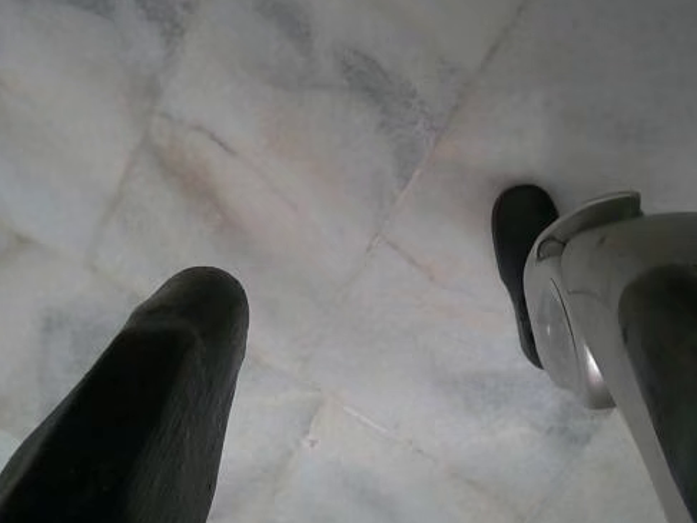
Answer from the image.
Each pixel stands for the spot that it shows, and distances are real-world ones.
Tell me the distance between the point at x=407, y=323 and the point at x=86, y=313. Answer in a sentence.
Answer: It comes to 35.7 cm.
The point at x=475, y=182 is how far from the camera? Answer in a sentence.
Answer: It's about 57.1 cm away.
Can you tell how far the point at x=407, y=323 is from the camera? Tell me briefly.
Answer: 60.8 cm from the camera.
